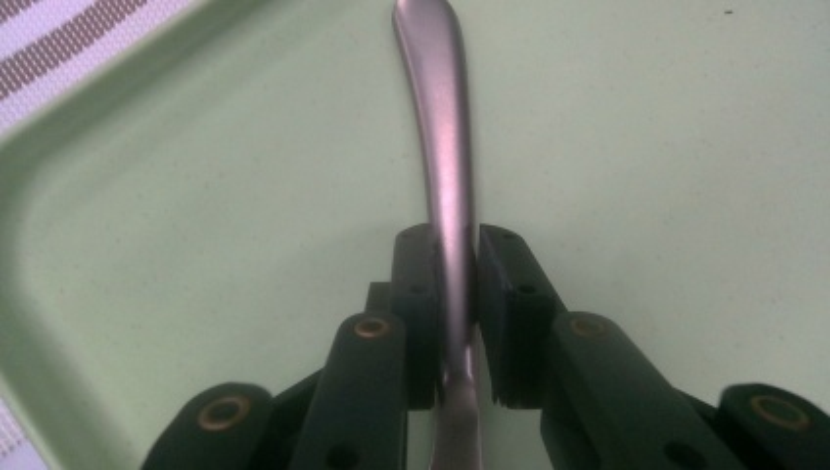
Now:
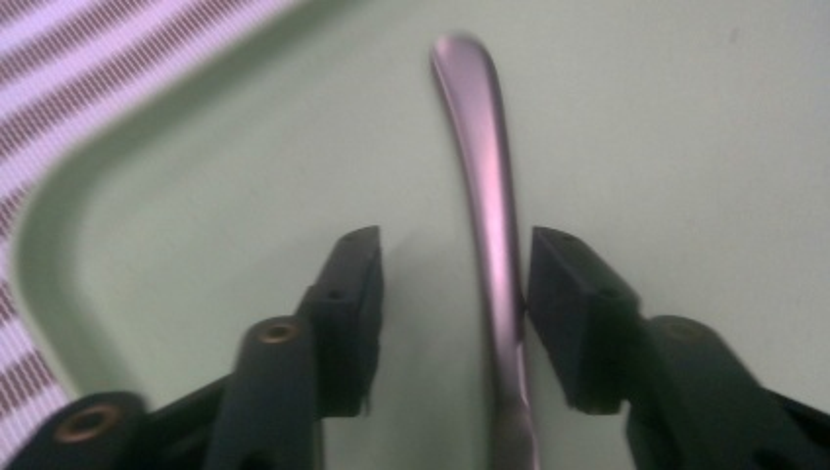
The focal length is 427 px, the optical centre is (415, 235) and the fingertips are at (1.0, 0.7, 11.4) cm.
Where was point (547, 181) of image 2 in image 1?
[509, 173]
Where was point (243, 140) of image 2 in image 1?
[196, 128]
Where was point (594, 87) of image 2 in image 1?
[571, 68]
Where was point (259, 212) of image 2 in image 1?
[215, 209]
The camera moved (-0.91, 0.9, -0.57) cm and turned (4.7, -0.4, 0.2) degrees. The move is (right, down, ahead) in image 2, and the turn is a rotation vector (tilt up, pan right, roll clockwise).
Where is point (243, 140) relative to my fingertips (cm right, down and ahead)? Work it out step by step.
In image 1: (196, 128)
Lens distortion: small
Without the rotation = (196, 128) rotated by (-4.7, 0.4, -0.2) degrees = (203, 166)
Shift in x = 203 - 243 = -40 px
Pixels from centre = 203 - 415 = -212 px
Depth = (focal length * move right - pixels from centre * move ahead) / shift = (427 * (-0.91) - (-212) * (-0.57)) / (-40) = (-388.57 - 120.84) / (-40) = -509.41 / (-40) = 12.7 cm
Right of the camera = (x - centre x) * depth / focal length = (243 - 415) * 12.7 / 427 = -5.1 cm
Down from the camera = (y - centre y) * depth / focal length = (140 - 235) * 12.7 / 427 = -2.8 cm
Offset = (right, down, depth) - fingertips = (-5.1, -2.8, 12.7) - (1.0, 0.7, 11.4) = (-6.1, -3.5, 1.3) cm
Between the fingers? no
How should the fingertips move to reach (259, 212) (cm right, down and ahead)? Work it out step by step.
In image 1: (215, 209)
Lens distortion: small
Without the rotation = (215, 209) rotated by (-4.7, 0.4, -0.2) degrees = (219, 245)
Shift in x = 219 - 259 = -40 px
Pixels from centre = 219 - 415 = -196 px
Depth = (focal length * move right - pixels from centre * move ahead) / shift = (427 * (-0.91) - (-196) * (-0.57)) / (-40) = (-388.57 - 111.72) / (-40) = -500.29 / (-40) = 12.5 cm
Right of the camera = (x - centre x) * depth / focal length = (259 - 415) * 12.5 / 427 = -4.6 cm
Down from the camera = (y - centre y) * depth / focal length = (212 - 235) * 12.5 / 427 = -0.7 cm
Offset = (right, down, depth) - fingertips = (-4.6, -0.7, 12.5) - (1.0, 0.7, 11.4) = (-5.6, -1.4, 1.1) cm
Between the fingers? no
